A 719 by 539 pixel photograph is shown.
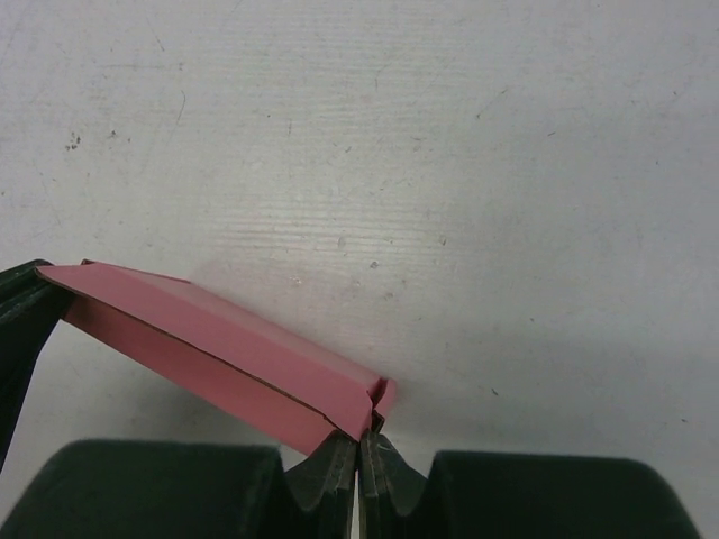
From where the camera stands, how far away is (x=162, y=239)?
0.823 ft

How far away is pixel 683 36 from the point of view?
0.216 meters

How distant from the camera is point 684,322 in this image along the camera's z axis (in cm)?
20.6

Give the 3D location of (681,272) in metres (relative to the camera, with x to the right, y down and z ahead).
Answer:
(0.154, 0.002, 0.208)

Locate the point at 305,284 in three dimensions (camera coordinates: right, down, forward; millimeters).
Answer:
(-28, 9, 236)

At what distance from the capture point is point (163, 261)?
25.0 cm

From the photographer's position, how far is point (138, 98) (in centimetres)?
26.0

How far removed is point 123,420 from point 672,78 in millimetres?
340

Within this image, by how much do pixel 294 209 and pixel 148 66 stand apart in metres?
0.128

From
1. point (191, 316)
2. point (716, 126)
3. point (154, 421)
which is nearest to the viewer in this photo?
point (191, 316)

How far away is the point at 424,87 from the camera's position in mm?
235

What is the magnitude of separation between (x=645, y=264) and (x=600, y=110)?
0.080 meters

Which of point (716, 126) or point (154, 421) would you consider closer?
point (716, 126)

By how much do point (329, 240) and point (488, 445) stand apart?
13.0 centimetres

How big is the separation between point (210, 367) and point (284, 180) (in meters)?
0.116

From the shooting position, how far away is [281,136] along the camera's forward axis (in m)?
0.245

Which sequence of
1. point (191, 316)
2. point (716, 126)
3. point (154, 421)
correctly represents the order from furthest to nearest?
point (154, 421), point (716, 126), point (191, 316)

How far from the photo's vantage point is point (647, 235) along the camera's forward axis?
21.2 cm

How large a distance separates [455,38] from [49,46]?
9.74 inches

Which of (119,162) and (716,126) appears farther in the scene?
(119,162)

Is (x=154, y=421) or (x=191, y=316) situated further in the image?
(x=154, y=421)

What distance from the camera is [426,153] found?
0.232 meters

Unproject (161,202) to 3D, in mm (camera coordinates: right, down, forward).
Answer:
(-113, -38, 253)
